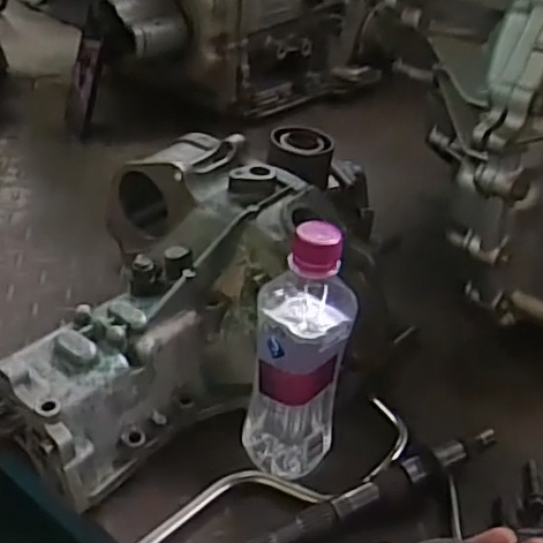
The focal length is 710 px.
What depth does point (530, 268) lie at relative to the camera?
24.43 inches

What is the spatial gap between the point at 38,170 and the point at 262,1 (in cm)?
38.9

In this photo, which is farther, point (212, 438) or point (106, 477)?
point (212, 438)

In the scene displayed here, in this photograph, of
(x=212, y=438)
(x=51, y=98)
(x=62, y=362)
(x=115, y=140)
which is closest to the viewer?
(x=62, y=362)

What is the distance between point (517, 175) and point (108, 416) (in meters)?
0.358

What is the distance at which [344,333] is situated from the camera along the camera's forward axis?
18.60 inches

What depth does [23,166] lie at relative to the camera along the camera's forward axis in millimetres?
956

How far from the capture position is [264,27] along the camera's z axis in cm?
103.2

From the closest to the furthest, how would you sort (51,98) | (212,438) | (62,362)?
(62,362)
(212,438)
(51,98)

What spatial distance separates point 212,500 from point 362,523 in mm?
106

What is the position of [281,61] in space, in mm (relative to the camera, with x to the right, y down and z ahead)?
(15, -314, 1078)

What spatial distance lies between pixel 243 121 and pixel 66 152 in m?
0.257

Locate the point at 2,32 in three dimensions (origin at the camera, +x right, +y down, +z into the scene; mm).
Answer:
(-510, -453, 1363)

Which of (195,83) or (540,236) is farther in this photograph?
(195,83)

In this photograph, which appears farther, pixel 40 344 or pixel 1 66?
pixel 1 66

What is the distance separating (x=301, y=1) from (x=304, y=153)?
0.463 m

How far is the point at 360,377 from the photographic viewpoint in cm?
61.3

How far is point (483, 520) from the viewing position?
1.722ft

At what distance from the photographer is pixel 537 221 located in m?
0.587

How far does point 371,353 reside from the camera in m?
0.629

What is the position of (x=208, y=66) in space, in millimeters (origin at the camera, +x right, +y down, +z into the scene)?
(-87, -283, 991)

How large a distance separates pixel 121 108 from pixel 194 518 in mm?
718

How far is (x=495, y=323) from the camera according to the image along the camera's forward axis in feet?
2.261
